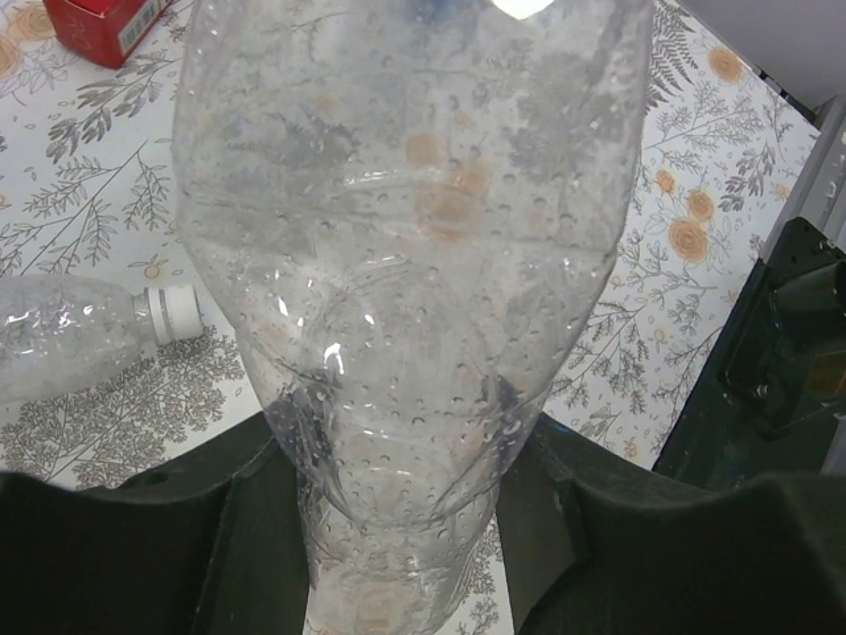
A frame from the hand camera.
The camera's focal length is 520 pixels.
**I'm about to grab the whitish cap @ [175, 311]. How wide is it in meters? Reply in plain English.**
Probably around 0.023 m.

